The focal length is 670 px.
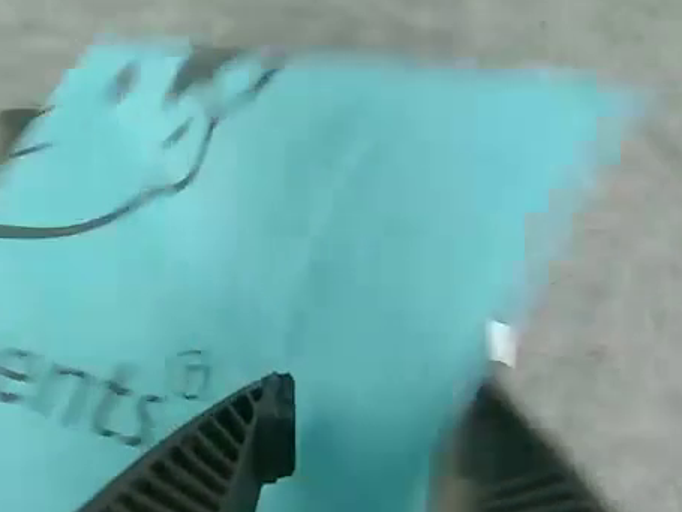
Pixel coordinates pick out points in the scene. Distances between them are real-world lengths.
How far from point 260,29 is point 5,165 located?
0.10 m

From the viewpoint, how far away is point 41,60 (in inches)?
9.10

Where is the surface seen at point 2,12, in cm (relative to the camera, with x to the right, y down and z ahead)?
(-11.4, -8.2, 23.3)

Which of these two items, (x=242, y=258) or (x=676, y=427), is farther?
(x=676, y=427)

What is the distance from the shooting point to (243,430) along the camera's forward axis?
11.6 cm

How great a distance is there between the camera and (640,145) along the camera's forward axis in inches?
11.22

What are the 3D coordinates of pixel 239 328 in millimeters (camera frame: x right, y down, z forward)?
(-28, 20, 183)

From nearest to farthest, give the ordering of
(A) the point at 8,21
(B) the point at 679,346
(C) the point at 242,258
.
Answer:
(C) the point at 242,258 < (A) the point at 8,21 < (B) the point at 679,346

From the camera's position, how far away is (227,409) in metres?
0.12

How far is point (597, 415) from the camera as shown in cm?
24.4

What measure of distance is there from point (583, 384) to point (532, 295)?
37 mm

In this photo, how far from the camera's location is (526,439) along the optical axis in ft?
0.35

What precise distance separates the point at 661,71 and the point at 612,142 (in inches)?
1.87

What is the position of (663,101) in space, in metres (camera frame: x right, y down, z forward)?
(0.139, -0.067, 0.295)

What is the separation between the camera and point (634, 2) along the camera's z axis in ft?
1.01

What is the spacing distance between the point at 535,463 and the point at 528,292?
6.16 inches

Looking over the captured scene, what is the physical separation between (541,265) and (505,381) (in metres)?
0.05

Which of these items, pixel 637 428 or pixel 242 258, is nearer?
pixel 242 258

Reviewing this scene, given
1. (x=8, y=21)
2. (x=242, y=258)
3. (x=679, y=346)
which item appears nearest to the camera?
(x=242, y=258)

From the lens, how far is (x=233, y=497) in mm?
99

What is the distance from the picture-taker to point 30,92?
8.93 inches

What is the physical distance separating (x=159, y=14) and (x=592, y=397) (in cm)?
21.0
